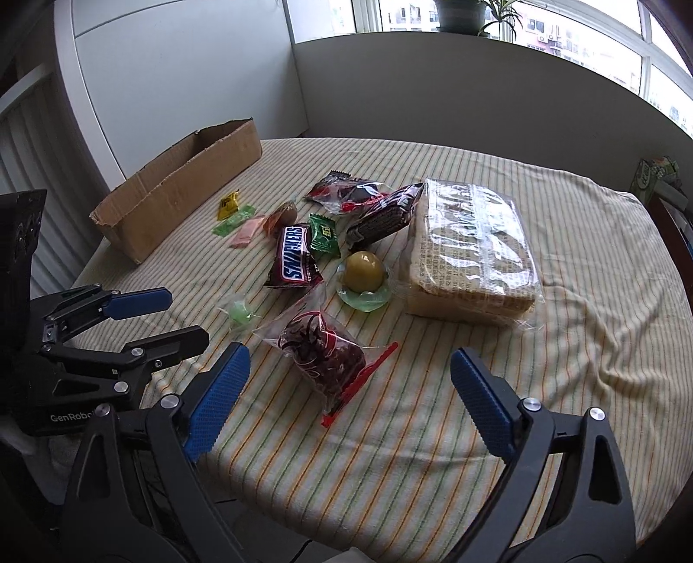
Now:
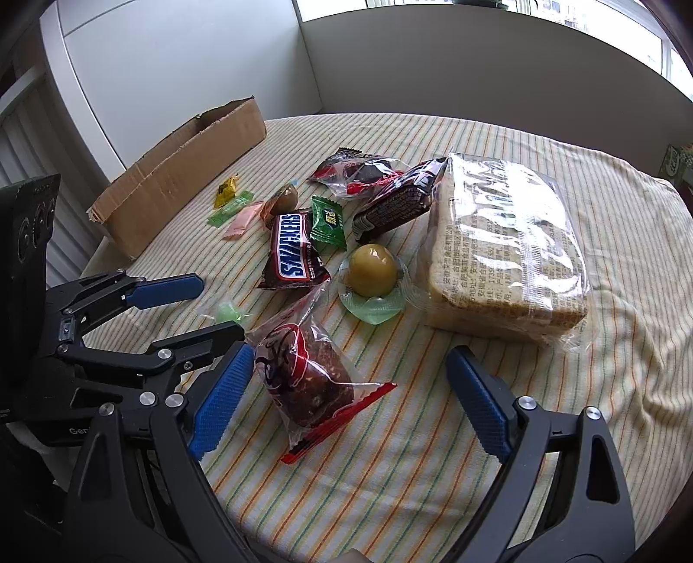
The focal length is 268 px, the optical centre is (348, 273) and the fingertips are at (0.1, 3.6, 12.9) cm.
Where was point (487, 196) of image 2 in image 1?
[454, 213]
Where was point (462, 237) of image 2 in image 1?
[433, 243]
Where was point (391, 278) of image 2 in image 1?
[379, 278]
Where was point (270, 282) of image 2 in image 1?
[275, 282]
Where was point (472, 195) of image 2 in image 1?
[443, 213]
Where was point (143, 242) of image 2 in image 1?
[148, 247]
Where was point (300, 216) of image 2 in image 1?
[302, 229]
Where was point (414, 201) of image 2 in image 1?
[397, 217]
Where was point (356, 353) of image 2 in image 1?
[353, 336]
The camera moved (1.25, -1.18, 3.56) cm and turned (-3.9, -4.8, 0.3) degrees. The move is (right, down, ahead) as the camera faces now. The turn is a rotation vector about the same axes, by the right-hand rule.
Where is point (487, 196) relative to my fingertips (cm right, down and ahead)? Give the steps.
Same point in image 1: (454, 213)
Lens distortion: too large to triangulate
Estimated depth ~ 11.8 cm
Right of the camera ~ 7.0 cm
Down from the camera ~ -3.9 cm
From the fingertips = (right, down, depth) - fingertips = (7.0, -3.9, 11.8) - (0.1, 3.6, 12.9) = (6.9, -7.5, -1.1) cm
Would the fingertips close on that exact spot? no
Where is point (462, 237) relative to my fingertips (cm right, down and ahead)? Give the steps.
Same point in image 1: (433, 243)
Lens distortion: too large to triangulate
Estimated depth ~ 11.0 cm
Right of the camera ~ 5.1 cm
Down from the camera ~ -1.6 cm
From the fingertips = (right, down, depth) - fingertips = (5.1, -1.6, 11.0) - (0.1, 3.6, 12.9) = (5.0, -5.2, -1.9) cm
Would the fingertips close on that exact spot? no
